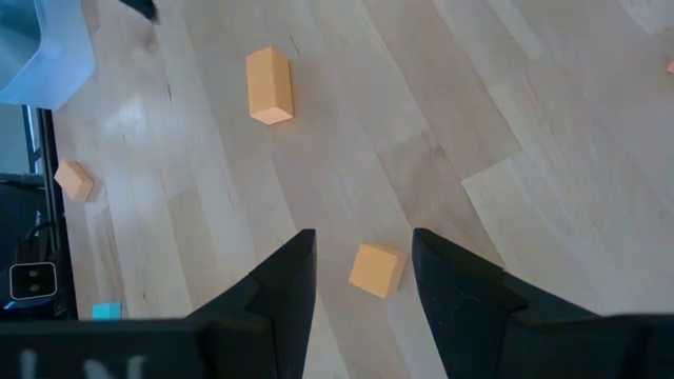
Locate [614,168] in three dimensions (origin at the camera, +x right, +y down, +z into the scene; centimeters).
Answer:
(17.7, -1.2, 21.4)

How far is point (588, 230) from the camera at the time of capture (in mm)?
215

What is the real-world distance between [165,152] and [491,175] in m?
0.341

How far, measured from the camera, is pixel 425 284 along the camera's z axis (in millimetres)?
96

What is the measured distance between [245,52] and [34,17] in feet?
1.452

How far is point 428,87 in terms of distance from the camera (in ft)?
0.890

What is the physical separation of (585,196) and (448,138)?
96mm

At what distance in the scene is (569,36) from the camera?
23.4 centimetres

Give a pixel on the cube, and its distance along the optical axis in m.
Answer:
[376,267], 0.240 m

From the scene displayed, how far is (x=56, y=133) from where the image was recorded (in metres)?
0.498

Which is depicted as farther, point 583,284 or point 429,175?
point 429,175

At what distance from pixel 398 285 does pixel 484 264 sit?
7.28 inches

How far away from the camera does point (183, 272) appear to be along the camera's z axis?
1.160ft

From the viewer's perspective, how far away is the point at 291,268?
2.95 inches

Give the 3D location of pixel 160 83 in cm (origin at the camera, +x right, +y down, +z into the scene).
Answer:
(-21.2, -12.7, 41.2)

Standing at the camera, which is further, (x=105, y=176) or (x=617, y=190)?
(x=105, y=176)

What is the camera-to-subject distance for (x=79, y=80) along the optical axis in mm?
477

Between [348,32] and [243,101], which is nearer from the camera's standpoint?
[348,32]
